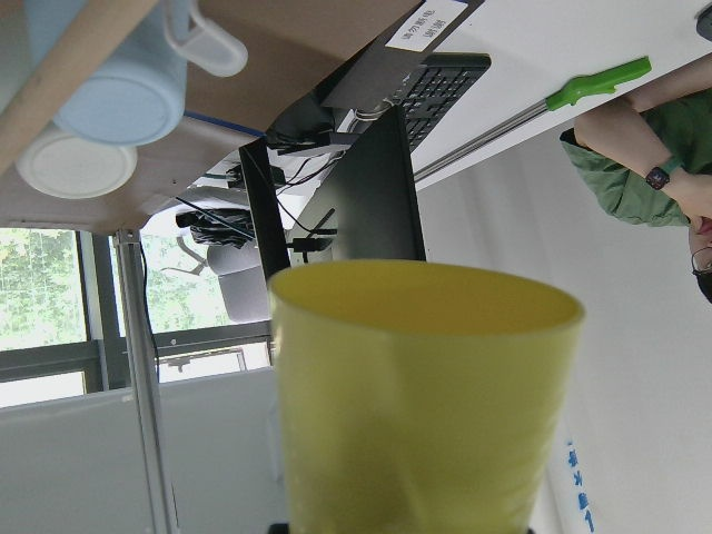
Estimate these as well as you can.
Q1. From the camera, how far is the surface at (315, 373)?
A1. about 13.6 centimeters

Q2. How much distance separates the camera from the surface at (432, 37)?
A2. about 55.2 centimeters

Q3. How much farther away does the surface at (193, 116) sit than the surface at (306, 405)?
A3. about 40.2 centimeters

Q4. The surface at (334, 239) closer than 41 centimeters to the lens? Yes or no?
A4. no

